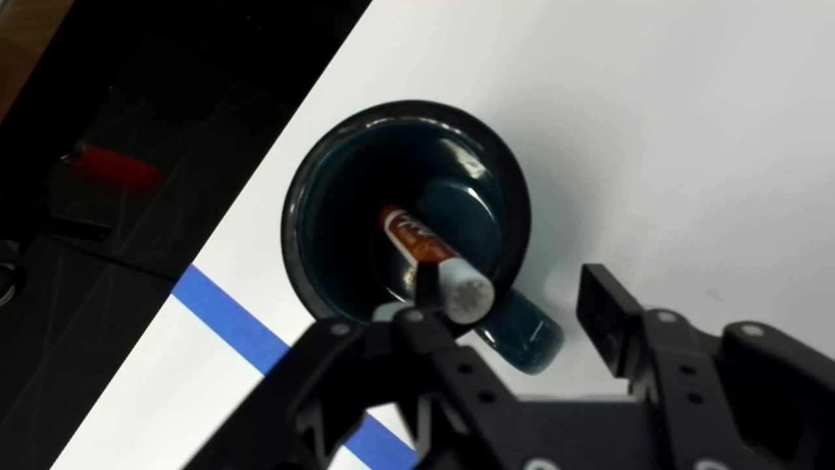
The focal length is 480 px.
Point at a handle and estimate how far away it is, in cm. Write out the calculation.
Position in the image: (526, 335)
Endpoints: (502, 357), (544, 311)
Size in pixels = √((544 - 502)² + (357 - 311)²) = 62 px
Actual size ≈ 2.5 cm
Distance from the camera = focal length × actual size / size in pixels = 480 × 2.5 / 62 = 19.4 cm
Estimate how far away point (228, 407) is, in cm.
29.4
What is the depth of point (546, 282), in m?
0.27
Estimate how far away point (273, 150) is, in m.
0.31
